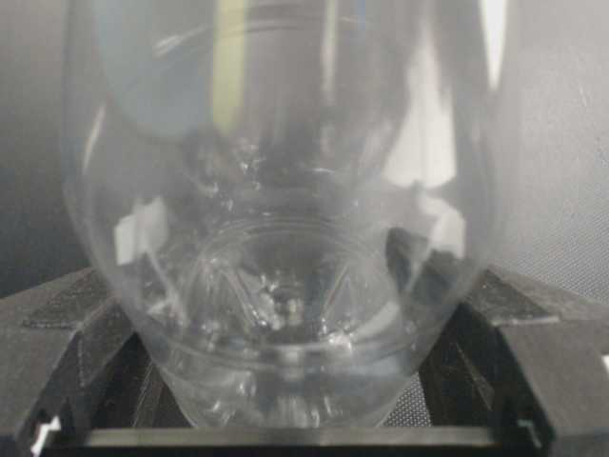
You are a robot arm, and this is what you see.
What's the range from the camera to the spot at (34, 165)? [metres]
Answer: 0.234
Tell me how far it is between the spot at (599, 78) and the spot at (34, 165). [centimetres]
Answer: 24.8
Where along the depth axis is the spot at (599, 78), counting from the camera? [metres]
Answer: 0.275
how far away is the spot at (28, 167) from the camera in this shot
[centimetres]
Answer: 23.2
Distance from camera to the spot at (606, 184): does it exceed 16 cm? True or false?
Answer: true
